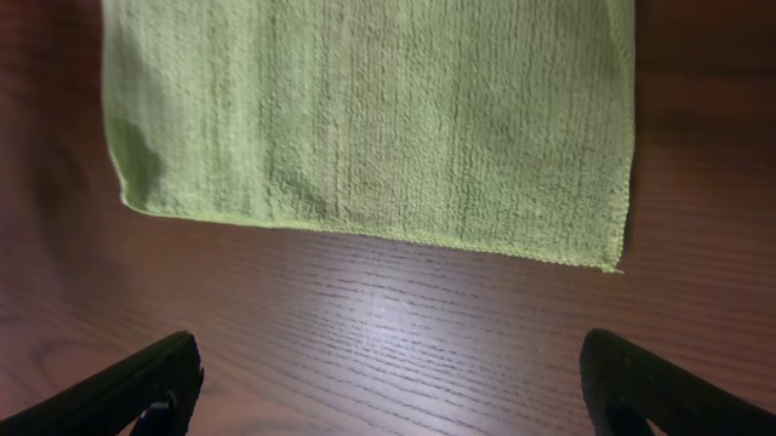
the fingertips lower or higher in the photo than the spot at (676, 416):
Higher
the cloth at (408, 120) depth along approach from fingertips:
11.7 centimeters
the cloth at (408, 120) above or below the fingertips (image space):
Above
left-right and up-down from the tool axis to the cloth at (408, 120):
Right: 1.0 centimeters, then up: 3.5 centimeters
